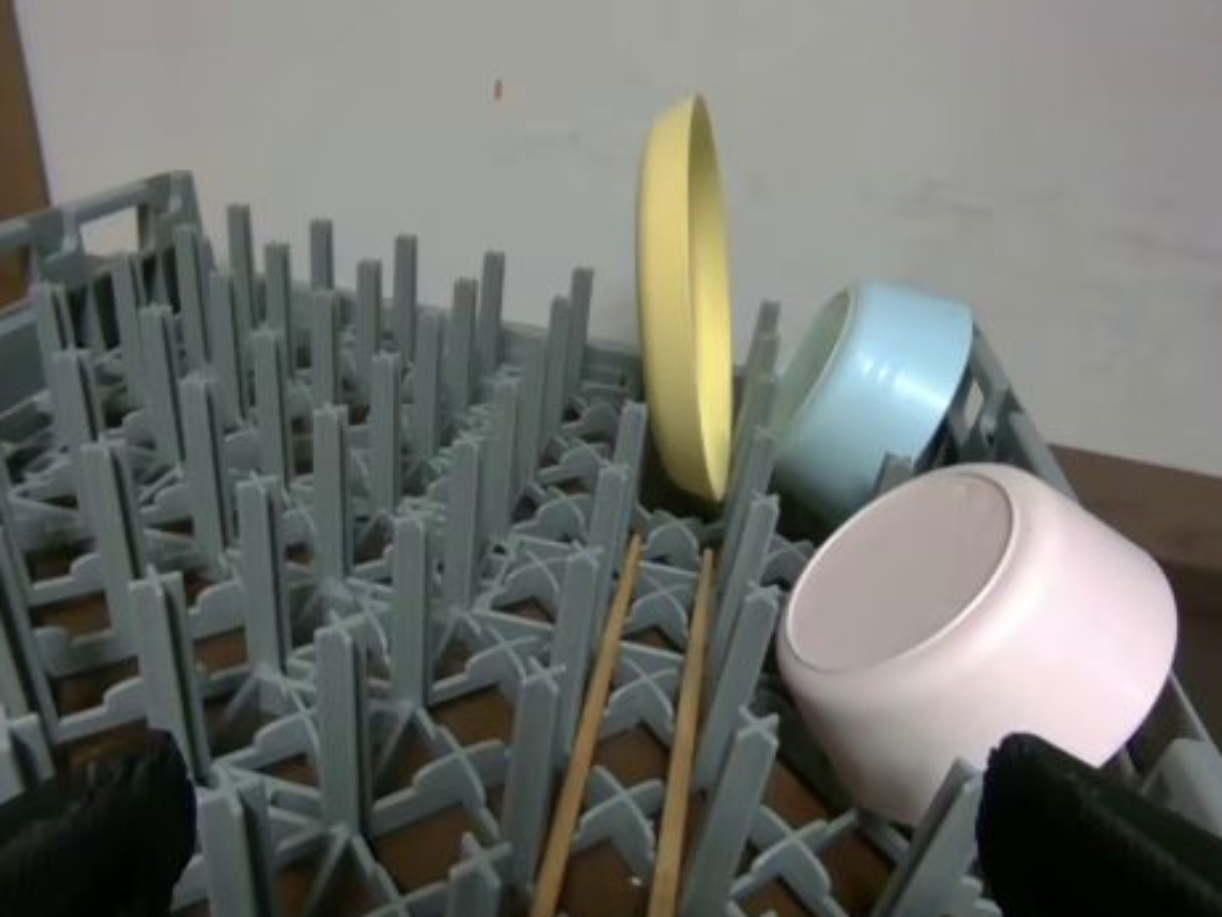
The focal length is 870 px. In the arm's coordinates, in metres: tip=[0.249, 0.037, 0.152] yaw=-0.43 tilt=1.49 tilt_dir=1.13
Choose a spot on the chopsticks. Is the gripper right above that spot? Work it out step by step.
Chopsticks: pixel (591, 713)
Going straight down, the gripper lands: below the image
Offset right in the image ≈ 0.024 m
Offset up in the image ≈ 0.151 m
Image right, in the arm's axes = (cos(yaw), sin(yaw)) = (cos(-0.43), sin(-0.43)) = (0.909, -0.417)
Image up, in the arm's axes = (-sin(yaw), cos(yaw)) = (0.417, 0.909)
Move = offset right × image right + offset up × image up = 0.024 × (0.909, -0.417) + 0.151 × (0.417, 0.909) = (0.085, 0.127) m
Goal = tip + move = (0.249, 0.037) + (0.085, 0.127) = (0.334, 0.164) m
Distance to move = √(0.085² + 0.127²) = 0.153 m
Lined up (within 0.02 m)? 0.153 ≥ 0.02, so no
